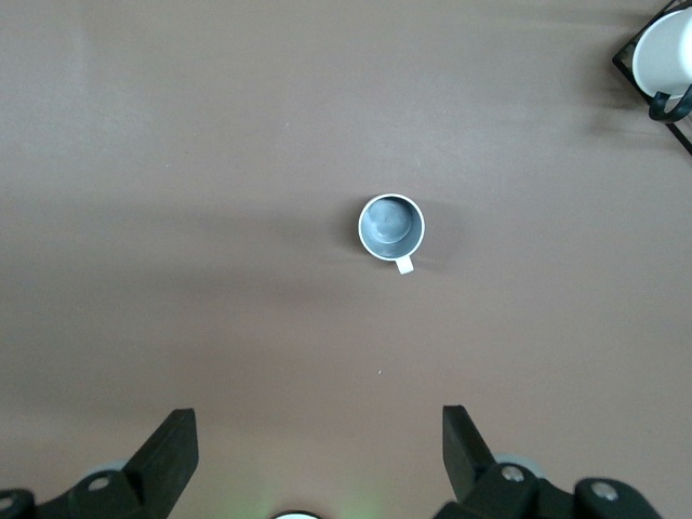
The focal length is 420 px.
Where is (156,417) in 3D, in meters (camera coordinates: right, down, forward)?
(-0.323, 0.263, 0.696)

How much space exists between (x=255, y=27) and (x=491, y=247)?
0.449 meters

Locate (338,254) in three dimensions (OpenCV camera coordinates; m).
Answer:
(-0.015, -0.010, 0.623)

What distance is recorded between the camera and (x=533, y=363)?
64.5 centimetres

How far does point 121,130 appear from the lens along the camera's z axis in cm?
59.9

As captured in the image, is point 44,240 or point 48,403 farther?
point 48,403

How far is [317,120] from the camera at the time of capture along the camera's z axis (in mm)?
585

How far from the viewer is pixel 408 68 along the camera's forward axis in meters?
0.565

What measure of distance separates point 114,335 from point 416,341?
0.483 metres

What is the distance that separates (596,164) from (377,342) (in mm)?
404

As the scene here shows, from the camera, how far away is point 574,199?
0.591 meters

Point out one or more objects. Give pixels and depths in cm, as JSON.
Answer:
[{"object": "cup", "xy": [390, 226], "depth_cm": 60.8}]

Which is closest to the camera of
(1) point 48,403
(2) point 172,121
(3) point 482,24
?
(3) point 482,24

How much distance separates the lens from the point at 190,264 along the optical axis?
2.090 feet

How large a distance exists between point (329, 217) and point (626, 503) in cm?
54.2

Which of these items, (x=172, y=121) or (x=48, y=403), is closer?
(x=172, y=121)

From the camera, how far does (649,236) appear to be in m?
0.596

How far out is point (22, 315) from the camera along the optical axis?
0.668 metres
